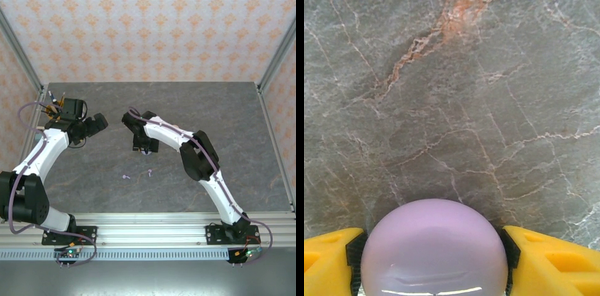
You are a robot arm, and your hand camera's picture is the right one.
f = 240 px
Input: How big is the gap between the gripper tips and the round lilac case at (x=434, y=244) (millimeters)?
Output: Something like 20 mm.
